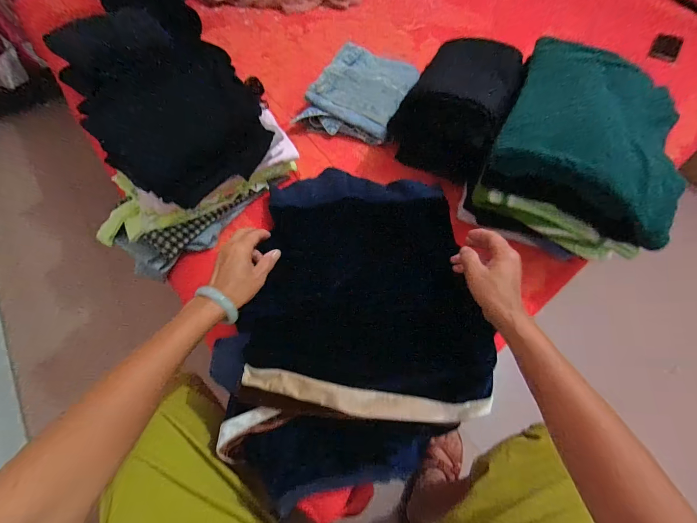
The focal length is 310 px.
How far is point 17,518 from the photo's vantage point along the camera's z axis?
0.695ft

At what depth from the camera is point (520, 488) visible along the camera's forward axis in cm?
41.9

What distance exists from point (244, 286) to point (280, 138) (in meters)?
0.30

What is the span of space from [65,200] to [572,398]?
144.7 cm

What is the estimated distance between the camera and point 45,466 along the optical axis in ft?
0.76

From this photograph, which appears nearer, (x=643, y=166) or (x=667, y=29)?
(x=643, y=166)

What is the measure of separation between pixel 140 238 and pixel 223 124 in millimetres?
229

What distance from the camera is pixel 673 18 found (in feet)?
3.80

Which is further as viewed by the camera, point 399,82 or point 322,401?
point 399,82

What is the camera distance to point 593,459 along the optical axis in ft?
0.92

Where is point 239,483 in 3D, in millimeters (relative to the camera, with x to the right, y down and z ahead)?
(-153, 311, 434)

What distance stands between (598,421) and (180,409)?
0.50 metres

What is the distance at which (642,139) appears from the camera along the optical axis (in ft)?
1.51

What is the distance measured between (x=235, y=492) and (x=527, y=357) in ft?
1.38

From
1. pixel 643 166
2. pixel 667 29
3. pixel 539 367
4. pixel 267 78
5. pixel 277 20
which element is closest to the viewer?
pixel 539 367

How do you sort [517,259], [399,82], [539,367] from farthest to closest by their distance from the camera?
1. [399,82]
2. [517,259]
3. [539,367]

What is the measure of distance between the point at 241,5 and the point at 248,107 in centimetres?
81.6

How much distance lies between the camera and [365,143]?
0.70 m

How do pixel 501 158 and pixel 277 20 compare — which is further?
pixel 277 20

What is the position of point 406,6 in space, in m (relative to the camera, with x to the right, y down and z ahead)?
(0.197, -0.865, 1.052)

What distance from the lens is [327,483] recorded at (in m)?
0.40

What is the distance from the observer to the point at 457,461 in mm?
742

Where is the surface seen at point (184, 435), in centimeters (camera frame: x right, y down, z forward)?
(-22.1, 23.5, 41.9)
